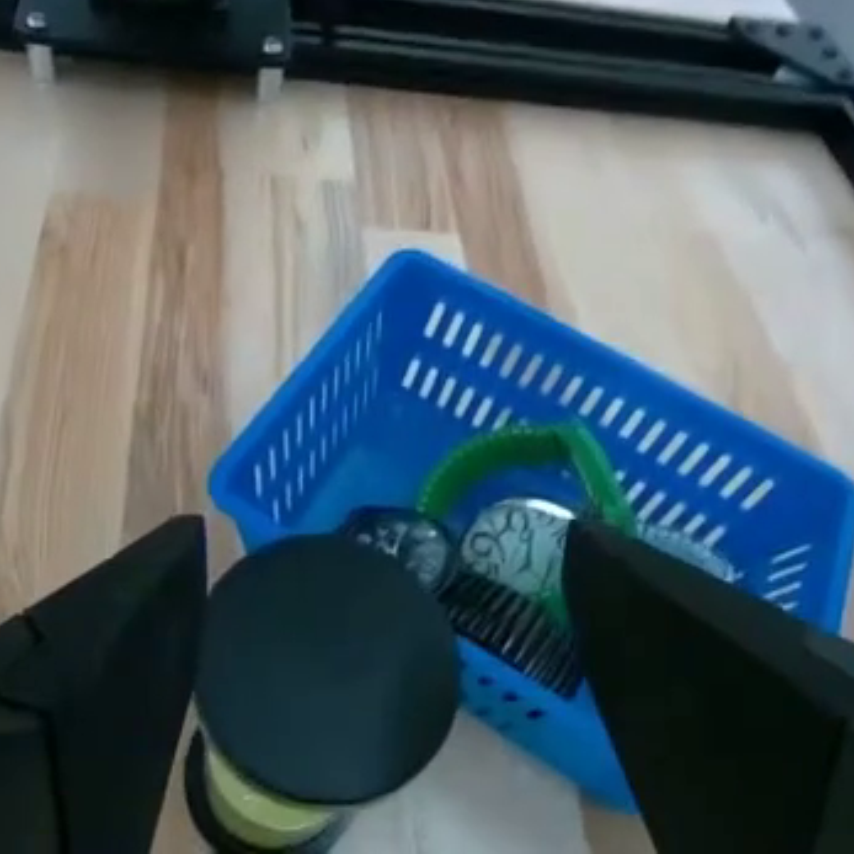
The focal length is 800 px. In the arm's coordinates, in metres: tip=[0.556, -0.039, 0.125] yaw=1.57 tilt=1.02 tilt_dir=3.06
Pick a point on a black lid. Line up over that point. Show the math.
Black lid: pixel (350, 609)
Going straight down, the gripper lands at: (351, 633)
Error right in the picture ≈ 0.000 m
Error up in the picture ≈ 0.004 m
Picture right, in the arm's axes = (cos(yaw), sin(yaw)) = (cos(1.57), sin(1.57)) = (0.001, 1.000)
Picture up, in the arm's axes = (-sin(yaw), cos(yaw)) = (-1.000, 0.001)
Move = error right · picture right + error up · picture up = 0.000 · (0.001, 1.000) + 0.004 · (-1.000, 0.001) = (-0.004, 0.000) m
Goal = tip + move = (0.556, -0.039) + (-0.004, 0.000) = (0.552, -0.039) m
Distance to move = √((-0.004)² + 0.000²) = 0.004 m
Lined up to begin with (within 0.02 m)? 0.004 < 0.02, so yes
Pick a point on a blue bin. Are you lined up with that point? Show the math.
Blue bin: pixel (439, 363)
Going straight down, the gripper lands at: (351, 633)
Error right in the picture ≈ 0.047 m
Error up in the picture ≈ 0.129 m
Picture right, in the arm's axes = (cos(yaw), sin(yaw)) = (cos(1.57), sin(1.57)) = (0.001, 1.000)
Picture up, in the arm's axes = (-sin(yaw), cos(yaw)) = (-1.000, 0.001)
Move = error right · picture right + error up · picture up = 0.047 · (0.001, 1.000) + 0.129 · (-1.000, 0.001) = (-0.129, 0.047) m
Goal = tip + move = (0.556, -0.039) + (-0.129, 0.047) = (0.427, 0.008) m
Distance to move = √((-0.129)² + 0.047²) = 0.137 m
Lined up (within 0.02 m)? 0.137 ≥ 0.02, so no
